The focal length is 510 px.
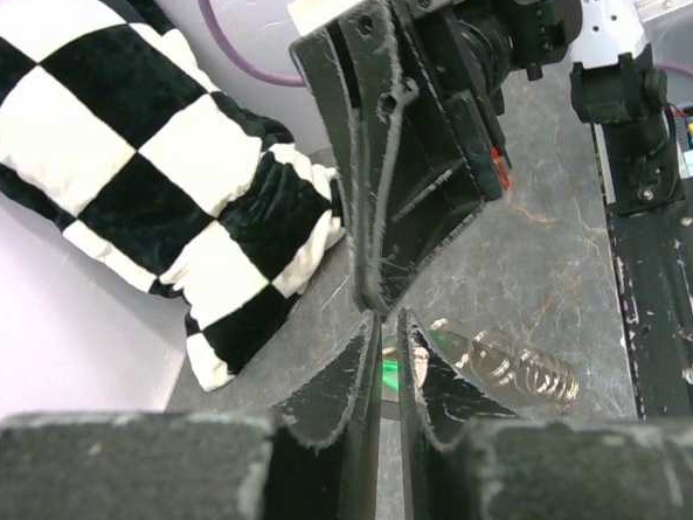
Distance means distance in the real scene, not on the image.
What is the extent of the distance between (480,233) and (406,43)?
49.0cm

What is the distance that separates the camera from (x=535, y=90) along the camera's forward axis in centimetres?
75.8

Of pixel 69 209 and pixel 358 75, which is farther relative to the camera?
pixel 69 209

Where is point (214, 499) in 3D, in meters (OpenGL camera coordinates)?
(-0.008, -0.014, -0.031)

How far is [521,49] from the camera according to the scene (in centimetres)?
30.2

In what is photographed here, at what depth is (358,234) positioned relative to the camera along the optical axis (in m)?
0.195

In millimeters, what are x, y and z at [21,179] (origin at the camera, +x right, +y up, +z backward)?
(-447, 112, -740)

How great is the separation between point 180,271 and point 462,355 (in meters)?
0.427

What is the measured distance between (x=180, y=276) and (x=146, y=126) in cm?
21.5

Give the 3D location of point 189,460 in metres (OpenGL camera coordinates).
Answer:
(-0.010, -0.013, -0.033)

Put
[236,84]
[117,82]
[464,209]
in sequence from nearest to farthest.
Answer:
[464,209] → [117,82] → [236,84]

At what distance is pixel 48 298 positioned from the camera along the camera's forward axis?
2.583ft

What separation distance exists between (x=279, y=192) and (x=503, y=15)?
0.500 meters

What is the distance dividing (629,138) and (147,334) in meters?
0.794

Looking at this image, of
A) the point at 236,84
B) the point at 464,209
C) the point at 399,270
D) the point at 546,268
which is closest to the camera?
the point at 399,270

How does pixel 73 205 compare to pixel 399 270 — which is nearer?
pixel 399 270

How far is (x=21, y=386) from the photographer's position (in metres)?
0.731

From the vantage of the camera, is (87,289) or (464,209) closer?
(464,209)

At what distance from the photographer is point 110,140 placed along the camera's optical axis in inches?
27.89

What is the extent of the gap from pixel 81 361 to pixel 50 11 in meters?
0.496

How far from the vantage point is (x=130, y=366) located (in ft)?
2.822

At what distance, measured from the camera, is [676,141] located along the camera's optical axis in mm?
548

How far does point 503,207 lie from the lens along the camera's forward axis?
2.180 feet
